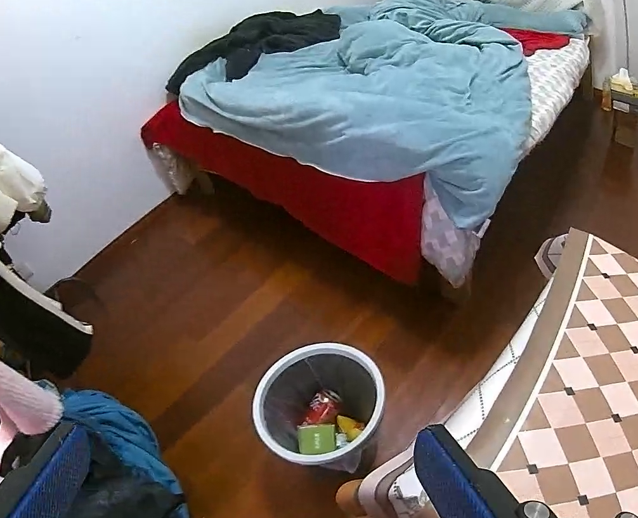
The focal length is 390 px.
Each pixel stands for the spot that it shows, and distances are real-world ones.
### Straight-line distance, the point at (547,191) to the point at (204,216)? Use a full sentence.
Going straight from the point at (547,191) to the point at (204,216) covers 1.53 m.

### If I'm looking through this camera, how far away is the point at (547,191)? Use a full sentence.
The point at (547,191) lies at roughly 1.40 m from the camera.

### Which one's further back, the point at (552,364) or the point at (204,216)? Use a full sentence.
Between the point at (552,364) and the point at (204,216), the one lying at greater depth is the point at (204,216).

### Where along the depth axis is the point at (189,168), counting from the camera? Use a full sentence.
The distance between the lens and the point at (189,168) is 1.90 m.

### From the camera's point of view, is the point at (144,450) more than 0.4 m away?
yes

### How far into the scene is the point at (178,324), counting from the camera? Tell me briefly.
The point at (178,324) is at a depth of 1.31 m.

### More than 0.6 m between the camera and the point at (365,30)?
yes

